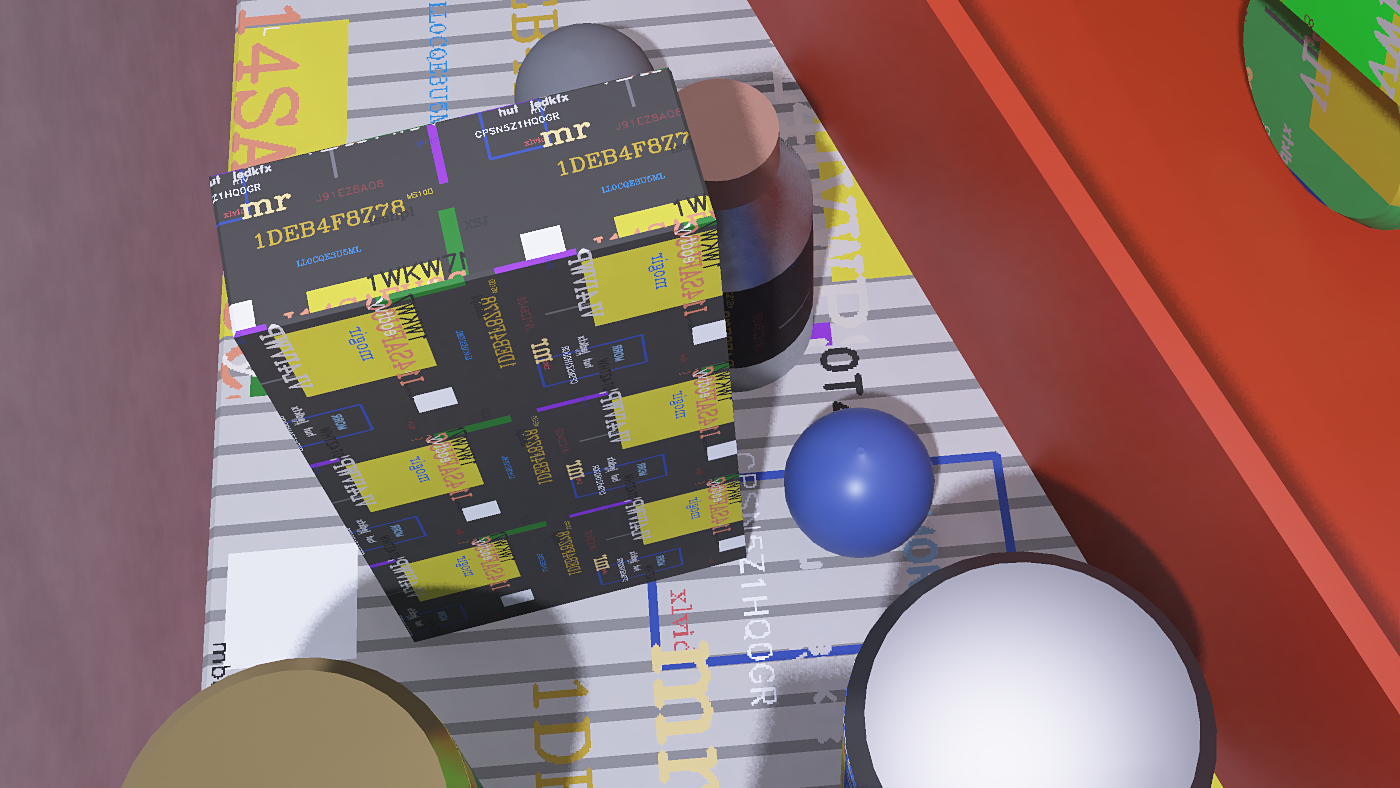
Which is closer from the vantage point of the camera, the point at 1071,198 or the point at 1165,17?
the point at 1071,198

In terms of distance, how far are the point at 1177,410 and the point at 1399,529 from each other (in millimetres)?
134

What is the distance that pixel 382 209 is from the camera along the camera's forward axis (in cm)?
35.2

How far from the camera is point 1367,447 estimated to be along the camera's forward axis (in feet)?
1.656

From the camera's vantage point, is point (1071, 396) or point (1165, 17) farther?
point (1165, 17)

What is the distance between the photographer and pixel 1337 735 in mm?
386

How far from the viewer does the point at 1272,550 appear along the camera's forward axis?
0.378 meters

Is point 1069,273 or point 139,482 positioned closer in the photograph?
point 1069,273

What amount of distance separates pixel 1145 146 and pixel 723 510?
7.20 inches

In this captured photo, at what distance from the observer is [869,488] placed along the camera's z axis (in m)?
0.470

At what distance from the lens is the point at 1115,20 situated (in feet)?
1.880

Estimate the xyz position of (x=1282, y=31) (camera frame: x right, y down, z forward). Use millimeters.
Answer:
(161, -100, 511)

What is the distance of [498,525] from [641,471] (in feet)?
0.123

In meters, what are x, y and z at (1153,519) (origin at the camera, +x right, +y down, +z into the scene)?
(0.107, 0.030, 0.436)

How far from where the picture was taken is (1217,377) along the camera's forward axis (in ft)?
1.695

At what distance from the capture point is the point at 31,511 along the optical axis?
95.5cm

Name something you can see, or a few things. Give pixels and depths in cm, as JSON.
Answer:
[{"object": "ball", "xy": [859, 482], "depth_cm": 47.0}]

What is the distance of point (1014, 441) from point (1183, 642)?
0.144 metres
